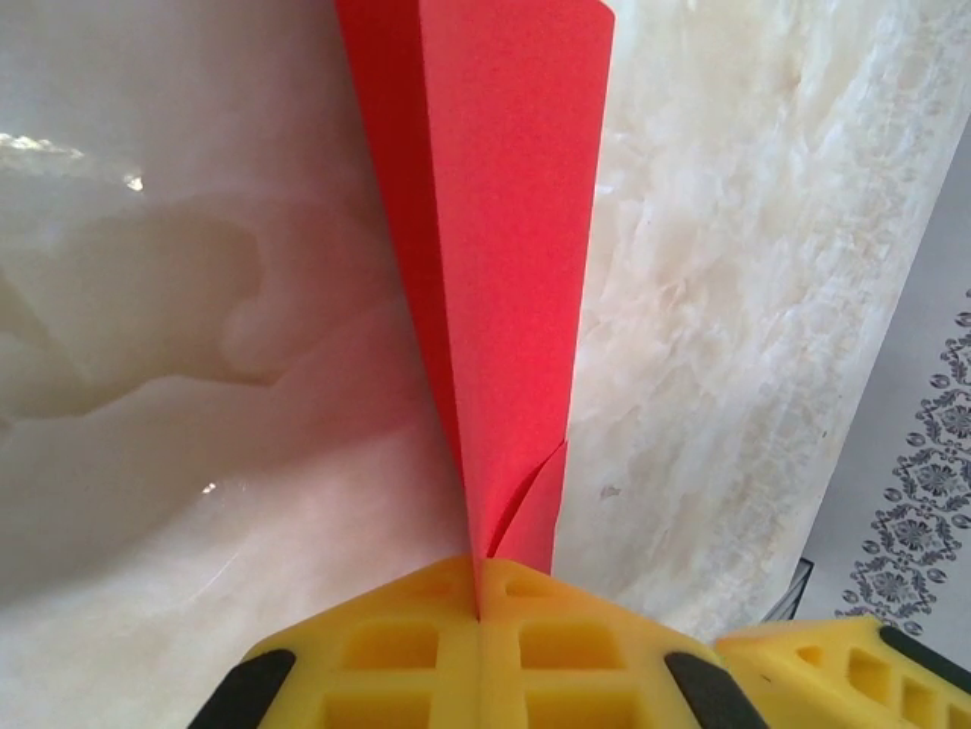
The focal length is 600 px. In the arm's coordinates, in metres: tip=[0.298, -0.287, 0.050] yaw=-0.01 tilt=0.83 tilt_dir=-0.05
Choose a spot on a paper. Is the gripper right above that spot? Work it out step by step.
Paper: pixel (492, 228)
Spot straight below the gripper: (345, 489)
Error right in the picture ≈ 0.034 m
Error up in the picture ≈ 0.046 m
Picture right, in the arm's axes = (cos(yaw), sin(yaw)) = (cos(-0.01), sin(-0.01)) = (1.000, -0.010)
Picture up, in the arm's axes = (-sin(yaw), cos(yaw)) = (0.010, 1.000)
Move = error right × picture right + error up × picture up = 0.034 × (1.000, -0.010) + 0.046 × (0.010, 1.000) = (0.034, 0.046) m
New position = tip + move = (0.298, -0.287) + (0.034, 0.046) = (0.332, -0.241) m
Length of the move = √(0.034² + 0.046²) = 0.057 m
Lined up (within 0.02 m)? 0.057 ≥ 0.02, so no
